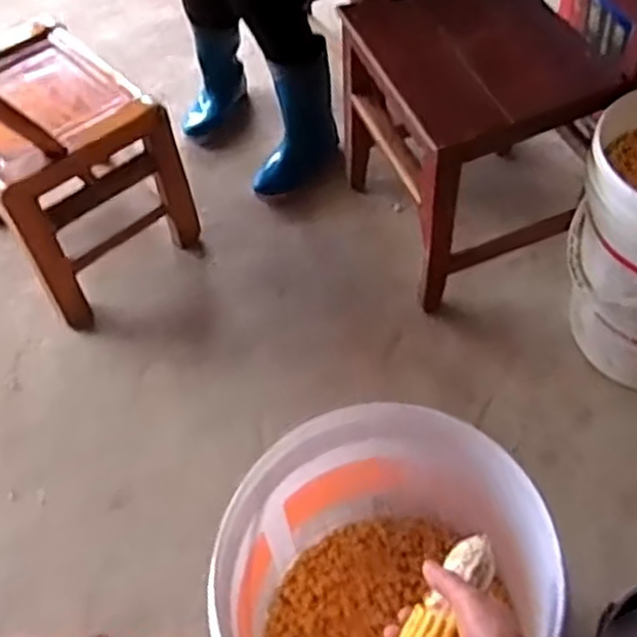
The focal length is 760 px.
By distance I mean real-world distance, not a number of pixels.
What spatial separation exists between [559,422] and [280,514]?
0.503 metres

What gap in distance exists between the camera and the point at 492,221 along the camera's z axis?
4.554 ft

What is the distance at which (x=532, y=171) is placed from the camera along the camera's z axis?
145.8 cm

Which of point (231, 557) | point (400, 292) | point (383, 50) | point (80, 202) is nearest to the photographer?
point (231, 557)

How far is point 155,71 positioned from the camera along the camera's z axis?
1.684 m

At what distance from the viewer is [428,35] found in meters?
1.017

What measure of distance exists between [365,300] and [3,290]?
646mm

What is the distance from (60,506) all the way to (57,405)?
166 millimetres

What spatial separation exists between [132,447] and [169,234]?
417mm

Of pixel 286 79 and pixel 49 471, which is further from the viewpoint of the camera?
pixel 286 79

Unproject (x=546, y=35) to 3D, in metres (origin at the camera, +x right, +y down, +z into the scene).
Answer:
(0.350, -0.435, 1.095)

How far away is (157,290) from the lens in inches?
52.72

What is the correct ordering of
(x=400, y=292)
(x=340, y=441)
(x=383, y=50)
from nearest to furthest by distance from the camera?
(x=340, y=441)
(x=383, y=50)
(x=400, y=292)

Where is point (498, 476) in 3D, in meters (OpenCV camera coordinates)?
(0.176, 0.149, 0.757)

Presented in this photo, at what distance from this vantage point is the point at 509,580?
85.7cm

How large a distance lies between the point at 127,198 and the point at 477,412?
2.272ft

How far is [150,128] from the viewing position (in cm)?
114.9

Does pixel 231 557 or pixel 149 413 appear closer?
pixel 231 557

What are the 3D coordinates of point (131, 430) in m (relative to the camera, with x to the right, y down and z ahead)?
(-0.280, 0.162, 1.194)

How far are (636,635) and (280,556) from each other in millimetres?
409

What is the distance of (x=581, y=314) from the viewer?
1.175 meters

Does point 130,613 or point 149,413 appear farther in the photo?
point 149,413

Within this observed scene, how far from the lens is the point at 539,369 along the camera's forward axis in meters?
1.175
